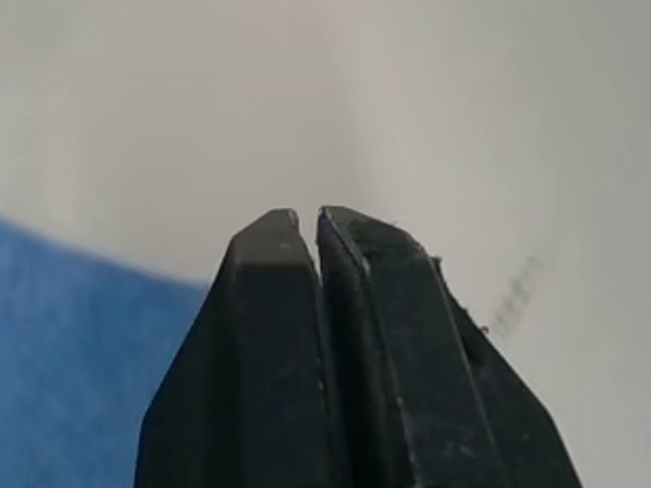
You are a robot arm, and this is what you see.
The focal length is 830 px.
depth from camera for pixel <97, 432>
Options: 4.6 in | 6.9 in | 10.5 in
4.6 in
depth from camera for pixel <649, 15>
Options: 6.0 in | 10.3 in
6.0 in
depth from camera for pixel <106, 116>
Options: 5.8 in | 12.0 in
5.8 in
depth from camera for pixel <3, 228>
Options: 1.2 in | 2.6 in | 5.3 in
5.3 in
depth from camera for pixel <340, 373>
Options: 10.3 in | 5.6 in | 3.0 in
3.0 in
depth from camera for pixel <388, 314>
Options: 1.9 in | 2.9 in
2.9 in
